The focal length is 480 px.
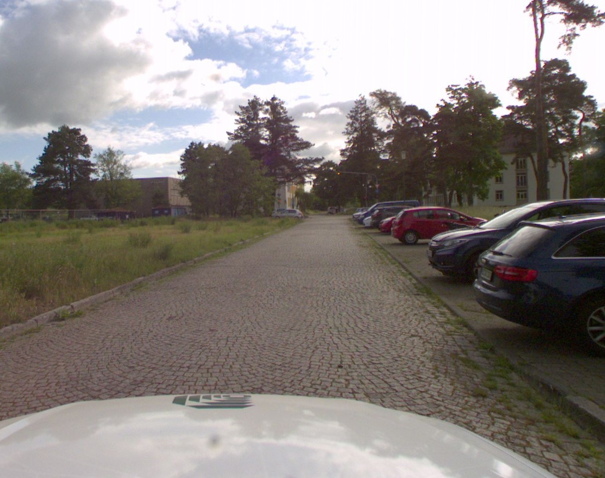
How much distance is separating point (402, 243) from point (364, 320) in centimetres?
1458

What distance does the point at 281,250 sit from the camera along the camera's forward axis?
17.8 meters

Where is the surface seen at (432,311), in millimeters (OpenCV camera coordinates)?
(1865, 1072, 8007)

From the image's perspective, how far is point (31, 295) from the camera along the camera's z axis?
789cm

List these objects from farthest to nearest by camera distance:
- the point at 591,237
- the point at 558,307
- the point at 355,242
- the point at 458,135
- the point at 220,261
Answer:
the point at 458,135 → the point at 355,242 → the point at 220,261 → the point at 591,237 → the point at 558,307

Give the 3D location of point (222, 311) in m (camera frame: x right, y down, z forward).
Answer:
(-1.26, 1.08, 7.24)

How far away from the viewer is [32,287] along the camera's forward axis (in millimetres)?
7983

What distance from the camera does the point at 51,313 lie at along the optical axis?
706 cm

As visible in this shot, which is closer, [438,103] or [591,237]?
[591,237]

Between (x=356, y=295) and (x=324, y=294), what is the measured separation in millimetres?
550

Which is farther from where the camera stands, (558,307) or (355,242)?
(355,242)

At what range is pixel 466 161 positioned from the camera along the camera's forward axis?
235ft

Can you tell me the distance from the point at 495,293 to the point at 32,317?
6.22 metres

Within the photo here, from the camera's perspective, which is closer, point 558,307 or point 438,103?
point 558,307

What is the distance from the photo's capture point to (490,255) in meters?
6.23

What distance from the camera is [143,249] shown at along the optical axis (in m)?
14.1

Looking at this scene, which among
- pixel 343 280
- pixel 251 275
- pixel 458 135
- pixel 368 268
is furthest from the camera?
pixel 458 135

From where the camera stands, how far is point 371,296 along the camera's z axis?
889 centimetres

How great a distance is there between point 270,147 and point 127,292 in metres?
70.4

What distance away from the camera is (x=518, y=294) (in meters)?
5.81

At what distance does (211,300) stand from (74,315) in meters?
2.33

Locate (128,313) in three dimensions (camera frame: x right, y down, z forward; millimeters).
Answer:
(-2760, 1156, 7224)

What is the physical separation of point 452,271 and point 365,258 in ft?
15.6
